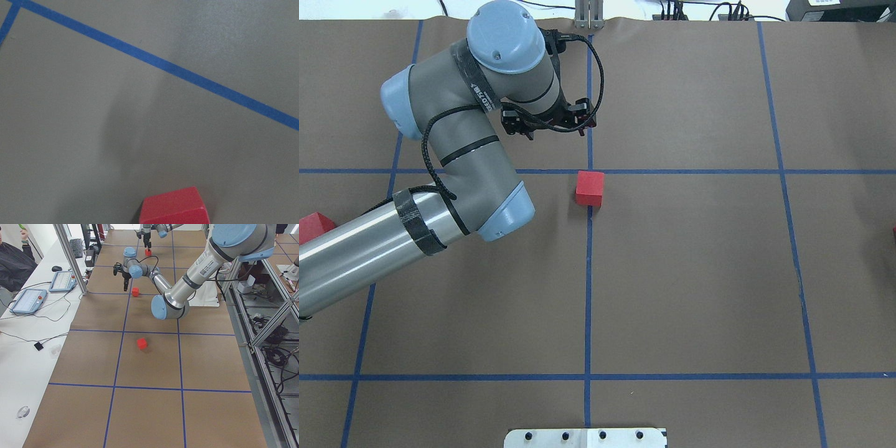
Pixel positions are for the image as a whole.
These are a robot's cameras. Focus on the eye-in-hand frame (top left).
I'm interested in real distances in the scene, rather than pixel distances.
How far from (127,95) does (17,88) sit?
0.114 metres

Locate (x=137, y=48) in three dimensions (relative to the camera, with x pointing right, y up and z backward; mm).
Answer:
(-12, 62, -212)

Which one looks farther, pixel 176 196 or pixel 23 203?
pixel 23 203

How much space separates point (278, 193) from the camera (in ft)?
0.665

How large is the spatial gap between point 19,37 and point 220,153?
0.232 meters

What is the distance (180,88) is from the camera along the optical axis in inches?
8.23

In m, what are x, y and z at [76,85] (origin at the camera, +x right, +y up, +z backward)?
(-0.073, 0.026, -0.215)

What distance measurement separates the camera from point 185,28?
0.209 metres

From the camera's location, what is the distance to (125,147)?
21.2cm

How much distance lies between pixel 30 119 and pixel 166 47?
0.155 metres

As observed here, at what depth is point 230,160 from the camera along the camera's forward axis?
8.10 inches

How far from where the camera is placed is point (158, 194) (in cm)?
21.0

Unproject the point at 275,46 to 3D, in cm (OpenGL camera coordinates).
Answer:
(11.9, 6.1, -20.4)

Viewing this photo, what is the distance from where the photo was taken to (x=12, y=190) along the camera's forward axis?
0.715ft

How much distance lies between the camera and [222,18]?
0.679ft

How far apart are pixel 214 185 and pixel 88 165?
125mm

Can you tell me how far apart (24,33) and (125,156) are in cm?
16.2

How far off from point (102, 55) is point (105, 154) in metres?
0.098

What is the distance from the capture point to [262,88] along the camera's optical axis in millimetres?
204
